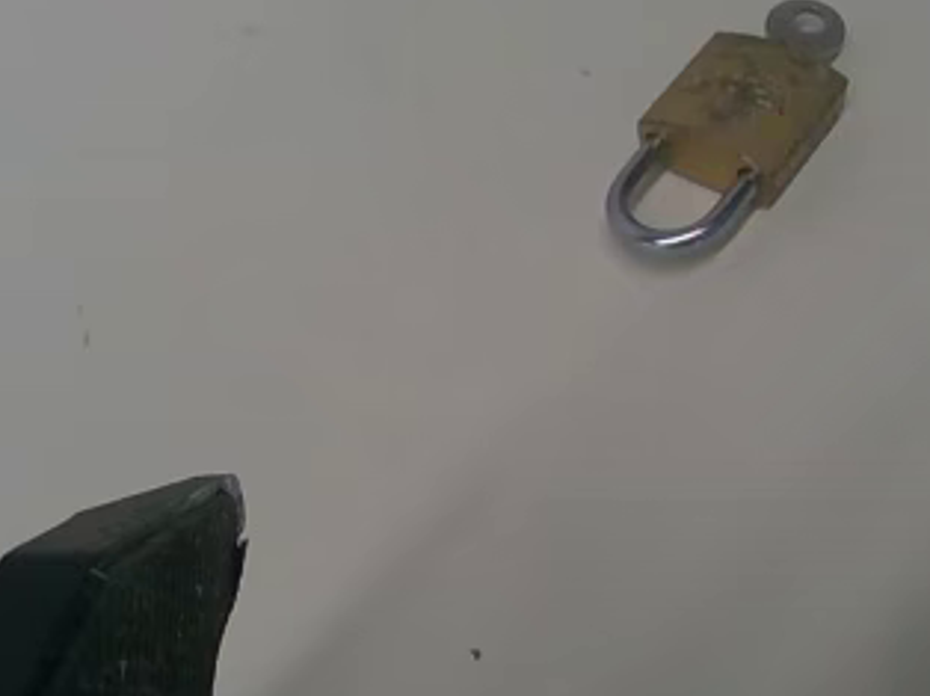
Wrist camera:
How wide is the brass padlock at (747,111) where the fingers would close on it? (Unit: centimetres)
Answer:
2.4 centimetres
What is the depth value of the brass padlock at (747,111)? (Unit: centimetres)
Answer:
17.5 centimetres
